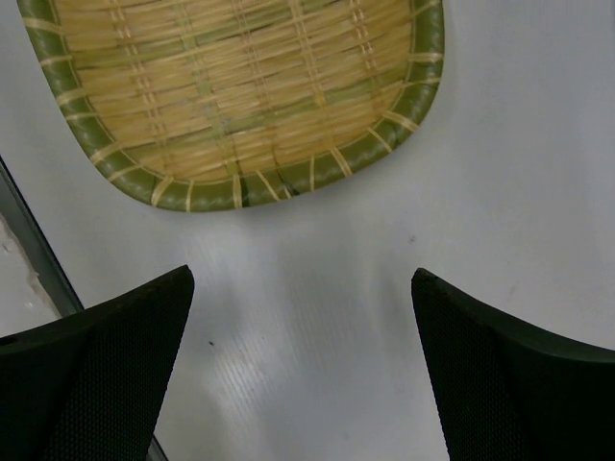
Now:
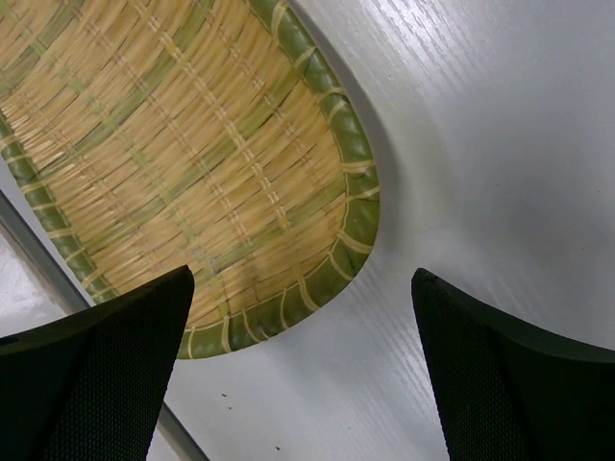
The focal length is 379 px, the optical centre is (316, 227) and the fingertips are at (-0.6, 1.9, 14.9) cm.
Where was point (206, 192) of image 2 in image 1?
[238, 52]
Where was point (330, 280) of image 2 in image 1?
[368, 152]
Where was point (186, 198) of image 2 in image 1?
[212, 50]
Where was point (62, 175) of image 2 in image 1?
out of view
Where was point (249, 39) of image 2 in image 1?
out of view
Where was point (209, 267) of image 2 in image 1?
[220, 127]
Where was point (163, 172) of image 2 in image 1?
[195, 13]
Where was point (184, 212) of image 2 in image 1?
[205, 64]
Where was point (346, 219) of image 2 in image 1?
[398, 101]
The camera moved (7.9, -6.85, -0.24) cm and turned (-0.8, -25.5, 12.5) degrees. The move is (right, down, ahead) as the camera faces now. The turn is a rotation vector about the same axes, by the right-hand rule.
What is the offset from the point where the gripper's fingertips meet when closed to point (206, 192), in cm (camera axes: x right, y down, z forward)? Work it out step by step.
Same point in image 1: (238, 52)
Lens distortion: small
Without the rotation = (238, 52) rotated by (0.8, 25.5, -12.5) degrees = (371, 50)
Disparity in x = 371 − 206 = 165 px
Pixels from centre = 371 − 316 = 55 px
Depth = (focal length × move right − pixels from centre × move ahead) ÷ disparity = (379 × 7.9 − 55 × (-0.24)) ÷ 165 = (2994.1 − (-13.2)) ÷ 165 = 3007.3 ÷ 165 = 18.2 cm
Right of the camera = (x − centre x) × depth ÷ focal length = (206 − 316) × 18.2 ÷ 379 = -5.3 cm
Down from the camera = (y − centre y) × depth ÷ focal length = (192 − 227) × 18.2 ÷ 379 = -1.7 cm
From the fingertips = (right, down, depth) − fingertips = (-5.3, -1.7, 18.2) − (-0.6, 1.9, 14.9) = (-4.7, -3.6, 3.3) cm
Between the fingers? no
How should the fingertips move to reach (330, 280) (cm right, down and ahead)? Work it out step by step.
Same point in image 1: (368, 152)
Lens distortion: small
Without the rotation = (368, 152) rotated by (0.8, 25.5, -12.5) degrees = (541, 101)
Disparity in x = 541 − 330 = 211 px
Pixels from centre = 541 − 316 = 225 px
Depth = (focal length × move right − pixels from centre × move ahead) ÷ disparity = (379 × 7.9 − 225 × (-0.24)) ÷ 211 = (2994.1 − (-54)) ÷ 211 = 3048.1 ÷ 211 = 14.4 cm
Right of the camera = (x − centre x) × depth ÷ focal length = (330 − 316) × 14.4 ÷ 379 = 0.5 cm
Down from the camera = (y − centre y) × depth ÷ focal length = (280 − 227) × 14.4 ÷ 379 = 2.0 cm
From the fingertips = (right, down, depth) − fingertips = (0.5, 2.0, 14.4) − (-0.6, 1.9, 14.9) = (1.1, 0.1, -0.5) cm
Between the fingers? yes
